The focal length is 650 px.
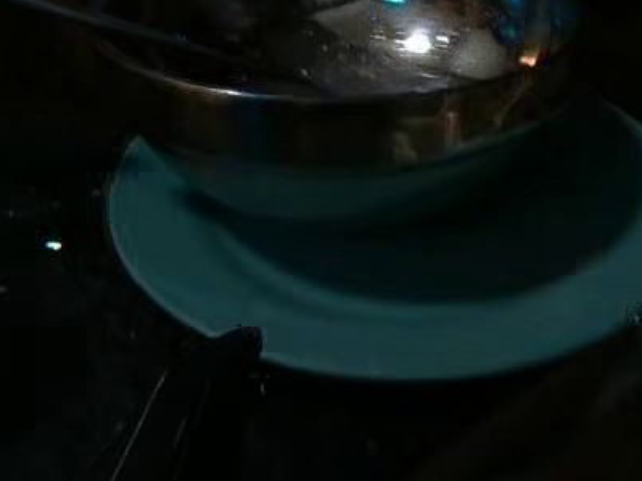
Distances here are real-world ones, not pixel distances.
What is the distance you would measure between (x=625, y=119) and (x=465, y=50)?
0.075m

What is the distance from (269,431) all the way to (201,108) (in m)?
0.093

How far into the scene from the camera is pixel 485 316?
196 millimetres

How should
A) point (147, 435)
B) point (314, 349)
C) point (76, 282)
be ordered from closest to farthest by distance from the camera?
point (147, 435), point (314, 349), point (76, 282)

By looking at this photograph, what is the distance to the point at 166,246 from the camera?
22.3 centimetres

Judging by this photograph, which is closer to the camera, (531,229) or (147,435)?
(147,435)

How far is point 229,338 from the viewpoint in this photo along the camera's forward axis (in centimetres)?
10.0

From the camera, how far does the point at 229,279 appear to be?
21.2 cm

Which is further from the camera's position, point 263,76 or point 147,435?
point 263,76

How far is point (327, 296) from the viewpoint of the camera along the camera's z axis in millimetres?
206

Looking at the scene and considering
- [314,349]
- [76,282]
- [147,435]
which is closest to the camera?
[147,435]

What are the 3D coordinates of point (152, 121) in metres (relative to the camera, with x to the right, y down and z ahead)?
(-0.049, -0.035, 0.196)

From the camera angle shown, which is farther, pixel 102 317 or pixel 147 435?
pixel 102 317

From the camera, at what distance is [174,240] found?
0.227m

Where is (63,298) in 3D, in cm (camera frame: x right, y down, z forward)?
(-8.9, 2.0, 23.7)

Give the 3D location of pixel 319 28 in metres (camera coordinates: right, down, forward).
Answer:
(0.000, -0.090, 0.275)

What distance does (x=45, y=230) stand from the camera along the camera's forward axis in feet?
0.875

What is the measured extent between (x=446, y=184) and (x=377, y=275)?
3.9 centimetres

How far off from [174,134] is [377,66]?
10.9 centimetres

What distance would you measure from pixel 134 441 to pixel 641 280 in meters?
0.171

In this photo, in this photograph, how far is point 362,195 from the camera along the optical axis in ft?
0.625

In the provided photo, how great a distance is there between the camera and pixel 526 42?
0.239 metres

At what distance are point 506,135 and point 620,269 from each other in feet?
0.200
